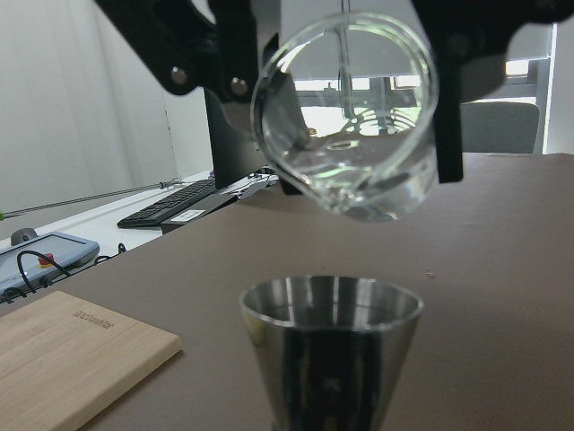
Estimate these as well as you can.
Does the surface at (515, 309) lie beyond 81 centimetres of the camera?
Nope.

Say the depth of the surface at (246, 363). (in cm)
Depth: 40.7 centimetres.

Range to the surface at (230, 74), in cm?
The depth is 11.9 centimetres.

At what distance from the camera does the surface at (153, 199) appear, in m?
1.437 metres or so.

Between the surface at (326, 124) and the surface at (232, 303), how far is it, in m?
Looks like 0.434 metres.

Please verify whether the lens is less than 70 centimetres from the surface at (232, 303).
Yep.

